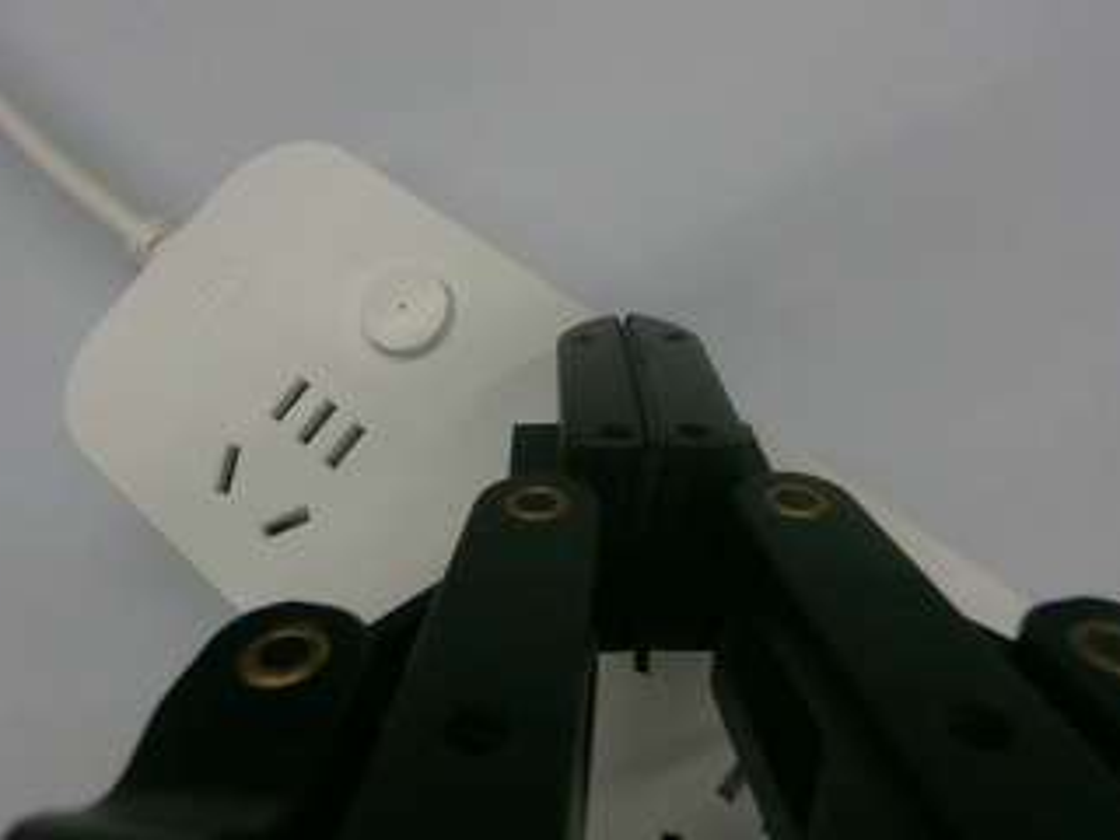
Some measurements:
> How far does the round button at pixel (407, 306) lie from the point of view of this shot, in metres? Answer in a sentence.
From the lens, the round button at pixel (407, 306) is about 0.118m away.
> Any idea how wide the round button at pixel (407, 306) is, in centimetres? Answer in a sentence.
The width of the round button at pixel (407, 306) is 1.4cm.
